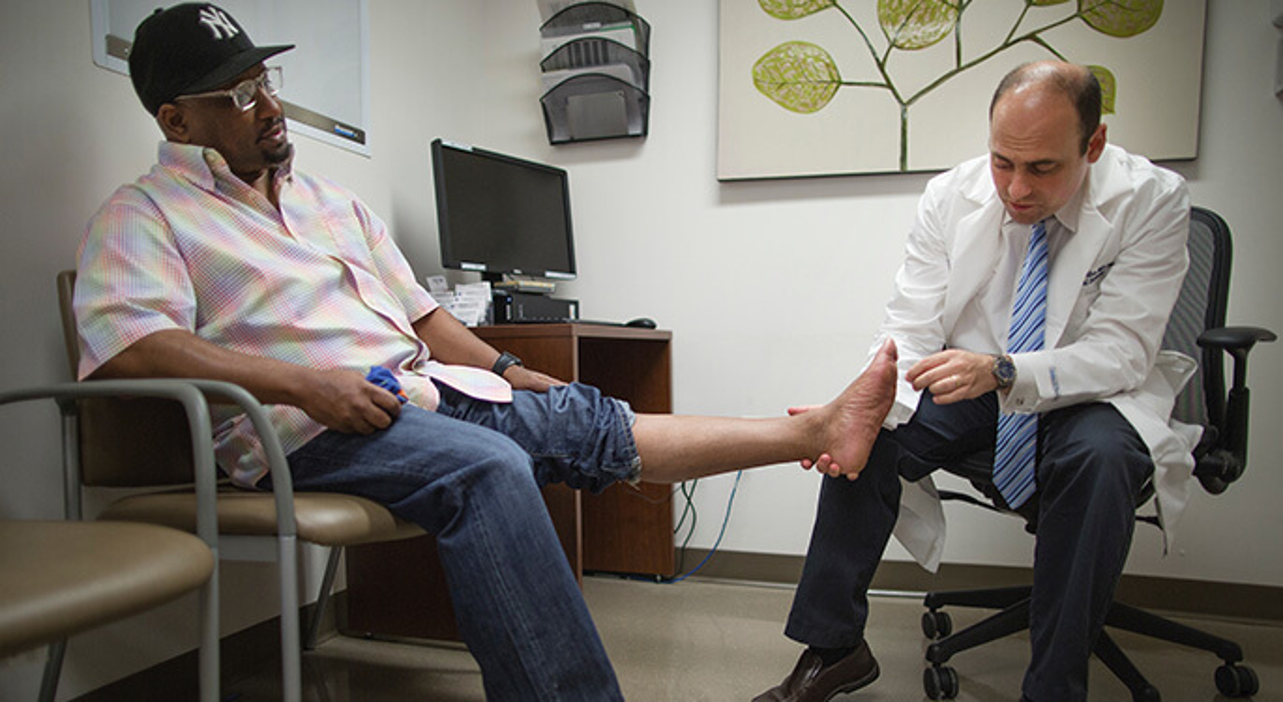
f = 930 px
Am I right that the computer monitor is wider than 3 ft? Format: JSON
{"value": false}
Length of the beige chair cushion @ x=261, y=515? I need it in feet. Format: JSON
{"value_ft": 1.4}
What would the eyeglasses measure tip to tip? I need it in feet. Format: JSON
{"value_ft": 0.5}
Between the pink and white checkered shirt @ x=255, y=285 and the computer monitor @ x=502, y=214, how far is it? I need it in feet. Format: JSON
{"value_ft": 3.1}
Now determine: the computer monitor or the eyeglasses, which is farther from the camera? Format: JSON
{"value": "computer monitor"}
